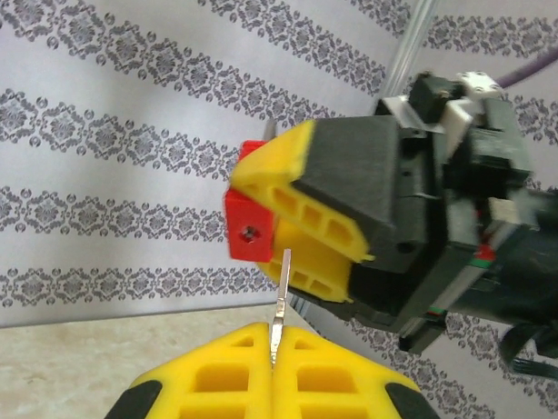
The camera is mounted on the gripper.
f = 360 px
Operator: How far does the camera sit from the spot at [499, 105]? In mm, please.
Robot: In camera coordinates, the spot at [499, 105] has a depth of 132 millimeters.
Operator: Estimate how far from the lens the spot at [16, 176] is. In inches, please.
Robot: From where the picture was taken, the spot at [16, 176] is about 19.4 inches away.
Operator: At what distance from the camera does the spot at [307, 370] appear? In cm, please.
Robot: The z-distance from the camera to the spot at [307, 370] is 7.1 centimeters.
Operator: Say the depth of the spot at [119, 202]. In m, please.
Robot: The camera sees the spot at [119, 202] at a depth of 0.596 meters.
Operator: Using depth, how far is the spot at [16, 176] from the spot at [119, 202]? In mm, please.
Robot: The spot at [119, 202] lies at a distance from the spot at [16, 176] of about 149 millimeters.
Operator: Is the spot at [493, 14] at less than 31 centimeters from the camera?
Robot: Nope
